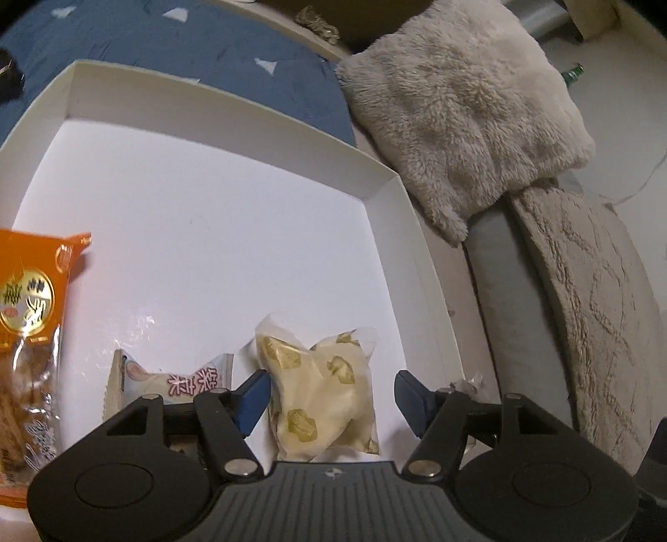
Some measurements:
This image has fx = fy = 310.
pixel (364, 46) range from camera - 60 cm.
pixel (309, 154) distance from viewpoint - 26 cm.
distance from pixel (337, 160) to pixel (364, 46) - 63 cm.
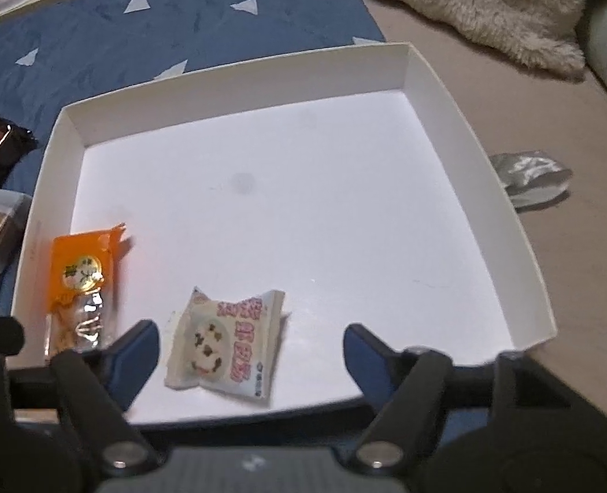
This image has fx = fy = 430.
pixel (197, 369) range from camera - 24 cm.
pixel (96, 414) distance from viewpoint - 6 cm.
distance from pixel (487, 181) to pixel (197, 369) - 22 cm.
